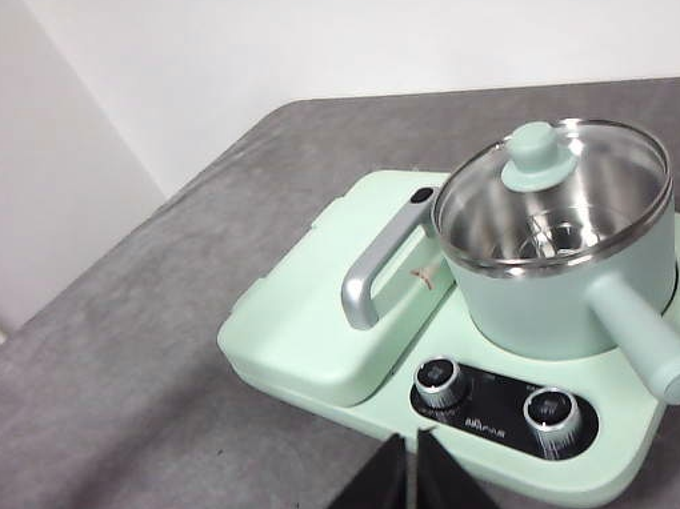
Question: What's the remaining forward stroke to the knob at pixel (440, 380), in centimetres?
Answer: 26.5 cm.

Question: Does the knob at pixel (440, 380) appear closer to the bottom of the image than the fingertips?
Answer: No.

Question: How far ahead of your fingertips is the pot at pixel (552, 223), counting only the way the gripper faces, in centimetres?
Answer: Looks like 30.5 cm.

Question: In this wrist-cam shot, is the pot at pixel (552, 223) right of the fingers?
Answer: yes

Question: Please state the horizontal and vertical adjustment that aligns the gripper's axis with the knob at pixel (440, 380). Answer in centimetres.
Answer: The gripper should go 2.2 cm right and 12.5 cm down.

